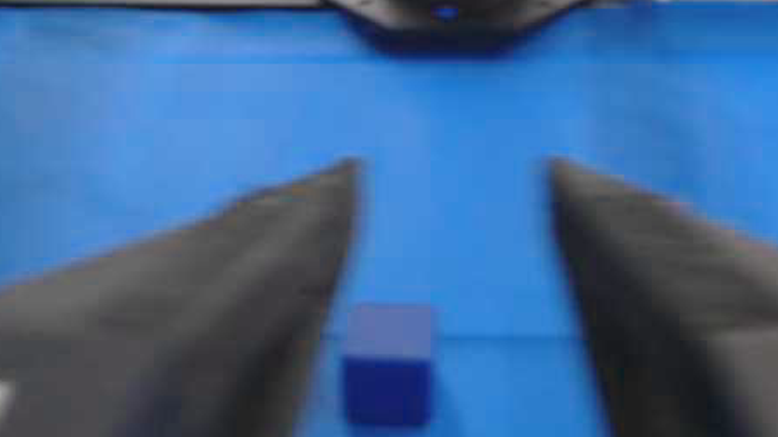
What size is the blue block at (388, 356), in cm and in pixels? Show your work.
Real span ≈ 5.4 cm
Edges: (388, 304), (388, 425)
Apparent span = 425 − 304 = 121 px
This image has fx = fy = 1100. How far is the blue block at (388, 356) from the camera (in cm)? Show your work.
Distance = focal length × real span ÷ apparent span = 1100 × 5.4 ÷ 121 = 49.1 cm
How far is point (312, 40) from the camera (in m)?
0.778
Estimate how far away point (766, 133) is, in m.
0.698
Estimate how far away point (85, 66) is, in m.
0.759
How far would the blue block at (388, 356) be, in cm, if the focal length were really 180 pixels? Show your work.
Distance = focal length × real span ÷ apparent span = 180 × 5.4 ÷ 121 = 8.0 cm
